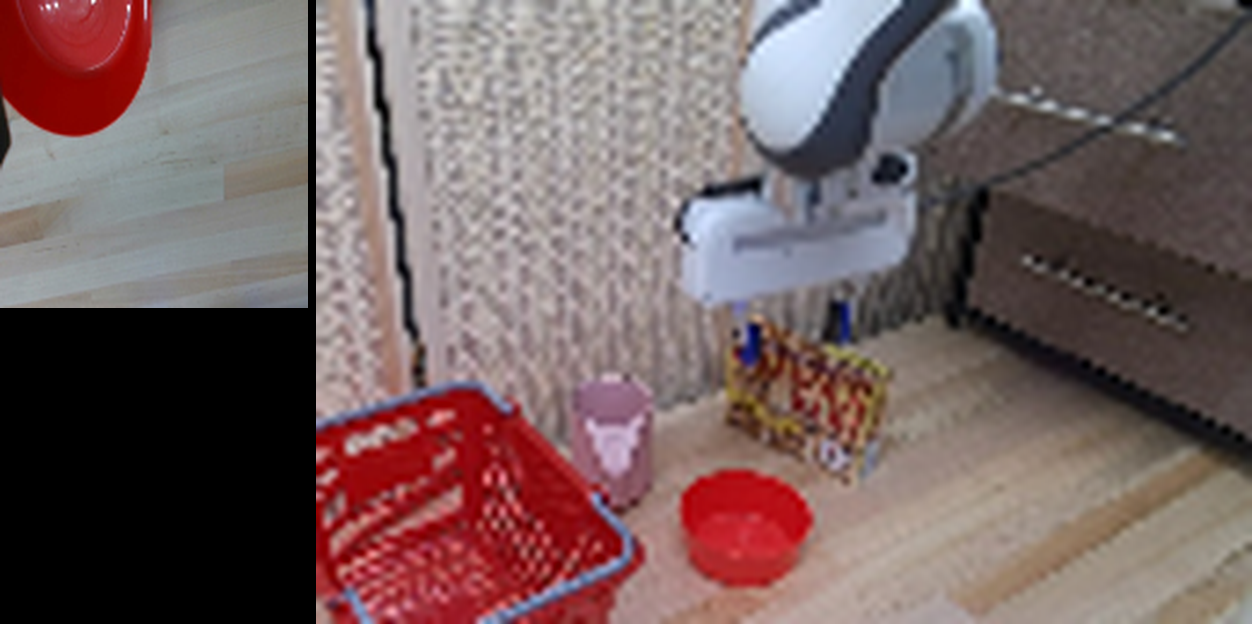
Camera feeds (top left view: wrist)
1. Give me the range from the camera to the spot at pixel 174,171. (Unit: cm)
Approx. 30.0 cm.
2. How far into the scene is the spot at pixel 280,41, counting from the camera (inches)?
Approx. 9.9 in.
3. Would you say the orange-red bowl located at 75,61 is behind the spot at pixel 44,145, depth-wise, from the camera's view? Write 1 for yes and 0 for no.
0
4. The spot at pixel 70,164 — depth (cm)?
Approx. 29.4 cm.
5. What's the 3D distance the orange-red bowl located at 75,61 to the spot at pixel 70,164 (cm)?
Approx. 8.3 cm.
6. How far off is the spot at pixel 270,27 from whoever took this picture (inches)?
Approx. 9.8 in.
